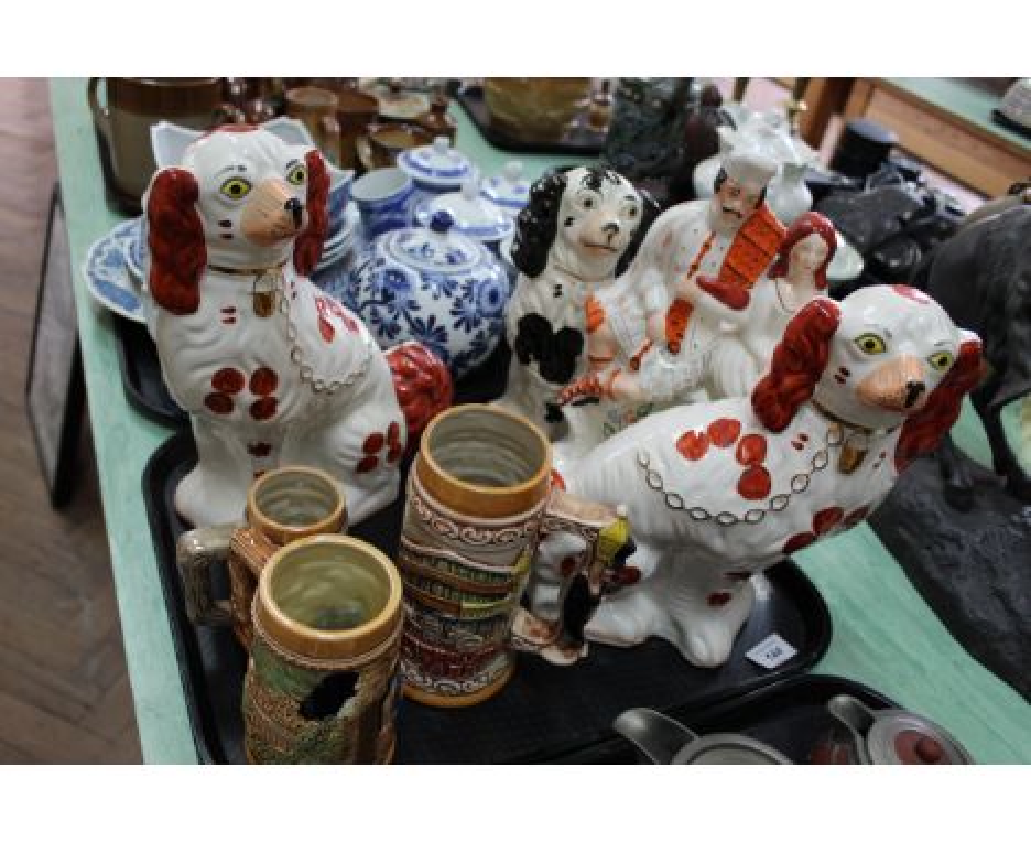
**Question:** Could you tell me how long the staffordshire spaniel figurine at (776, 463) is in the real world?
**Answer:** 31.0 centimetres

**Question:** Given the blue and white pot at (432, 292) and the staffordshire spaniel figurine at (776, 463), return the one closer to the camera.
**Answer:** The staffordshire spaniel figurine

**Question:** Hey, how wide's the stoneware stein at (472, 549)?
**Answer:** 12.3 centimetres

**Question:** The black tray at (534, 688) — real length?
**Answer:** 43.7 centimetres

**Question:** Would a ruler show the blue and white pot at (432, 292) as wider than 20 centimetres? (Y/N)
**Answer:** N

